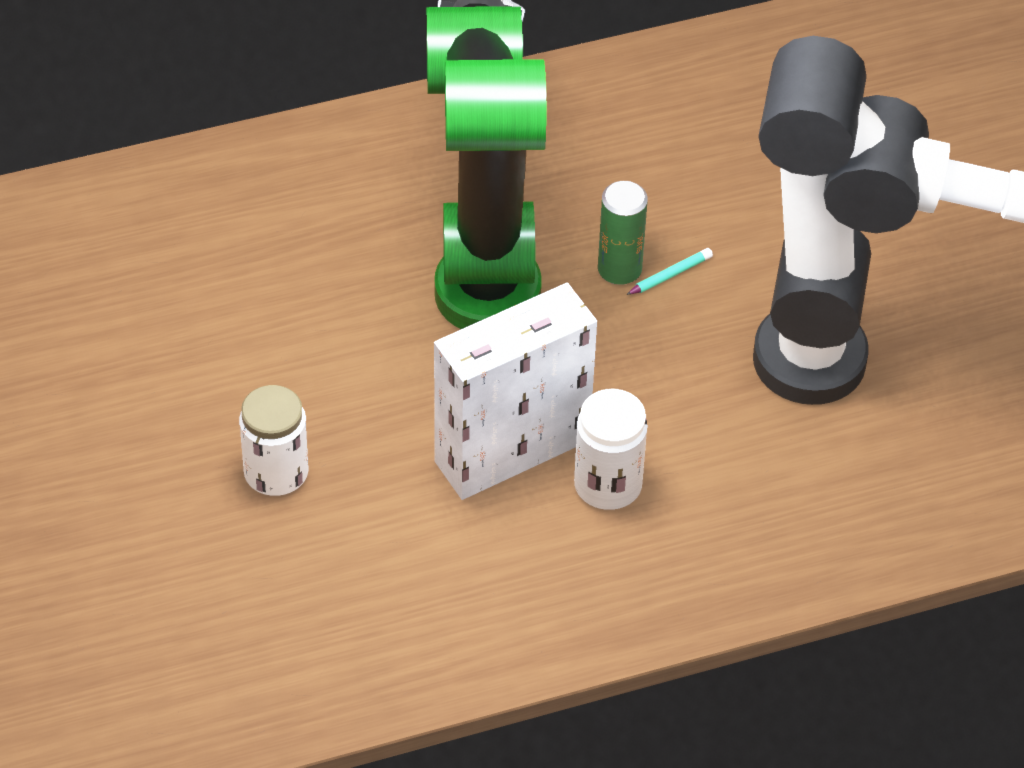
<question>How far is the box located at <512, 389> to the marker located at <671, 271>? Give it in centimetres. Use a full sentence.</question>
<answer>The distance from the box located at <512, 389> to the marker located at <671, 271> is 39 cm.</answer>
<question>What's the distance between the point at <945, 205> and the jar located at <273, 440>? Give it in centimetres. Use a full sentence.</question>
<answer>The actual distance between the point at <945, 205> and the jar located at <273, 440> is close to 91 cm.</answer>
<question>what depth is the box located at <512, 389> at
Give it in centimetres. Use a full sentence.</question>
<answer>The box located at <512, 389> lies at roughly 336 cm from the camera.</answer>
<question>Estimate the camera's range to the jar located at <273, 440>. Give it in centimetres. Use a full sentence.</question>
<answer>The jar located at <273, 440> sits 338 cm from the camera.</answer>
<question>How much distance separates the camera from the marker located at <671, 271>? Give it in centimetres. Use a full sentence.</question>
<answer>By my estimate, the marker located at <671, 271> is 366 cm from the camera.</answer>
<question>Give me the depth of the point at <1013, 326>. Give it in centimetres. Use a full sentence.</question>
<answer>The point at <1013, 326> sits 364 cm from the camera.</answer>
